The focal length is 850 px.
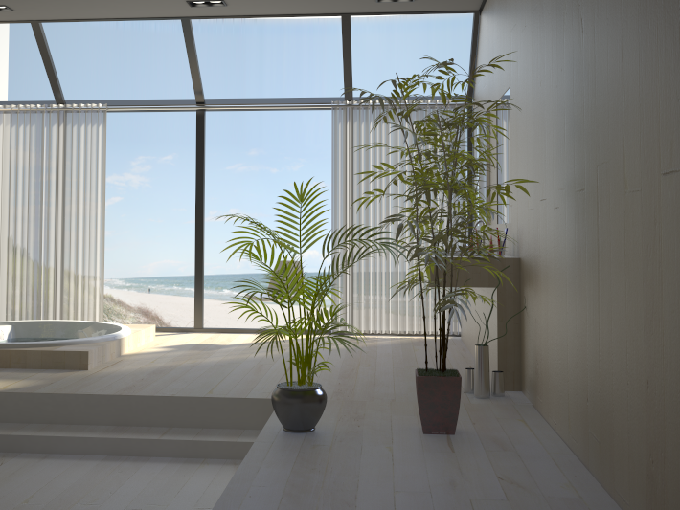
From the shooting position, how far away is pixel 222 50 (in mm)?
17796

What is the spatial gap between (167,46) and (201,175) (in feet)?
35.2

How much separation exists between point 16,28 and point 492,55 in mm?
12763

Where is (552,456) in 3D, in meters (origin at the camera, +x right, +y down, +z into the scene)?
(0.87, 0.82, 3.60)

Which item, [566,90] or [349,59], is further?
[349,59]

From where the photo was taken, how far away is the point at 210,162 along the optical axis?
17.8 metres

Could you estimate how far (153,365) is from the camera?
5868mm

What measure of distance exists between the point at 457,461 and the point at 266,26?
1562 centimetres

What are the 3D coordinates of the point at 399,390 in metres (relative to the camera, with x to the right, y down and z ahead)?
(0.34, 0.78, 5.02)

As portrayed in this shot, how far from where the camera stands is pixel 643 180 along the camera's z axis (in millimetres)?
2634

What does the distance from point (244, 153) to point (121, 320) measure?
4316 millimetres

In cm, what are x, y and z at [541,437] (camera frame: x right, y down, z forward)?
(90, 81, 393)

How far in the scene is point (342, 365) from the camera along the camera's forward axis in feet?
19.4

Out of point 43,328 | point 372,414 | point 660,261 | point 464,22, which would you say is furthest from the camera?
point 464,22

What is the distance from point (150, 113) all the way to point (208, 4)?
36.8ft

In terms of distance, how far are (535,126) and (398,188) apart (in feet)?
10.3

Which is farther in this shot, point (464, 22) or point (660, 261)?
point (464, 22)

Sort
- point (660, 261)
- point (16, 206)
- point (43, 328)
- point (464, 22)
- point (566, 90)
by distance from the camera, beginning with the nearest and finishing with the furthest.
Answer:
point (660, 261), point (566, 90), point (43, 328), point (16, 206), point (464, 22)

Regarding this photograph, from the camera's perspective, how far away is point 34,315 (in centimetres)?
773

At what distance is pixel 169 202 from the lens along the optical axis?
17650 millimetres

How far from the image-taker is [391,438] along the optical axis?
386 cm

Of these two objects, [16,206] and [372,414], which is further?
[16,206]

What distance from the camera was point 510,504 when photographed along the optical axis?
297 cm
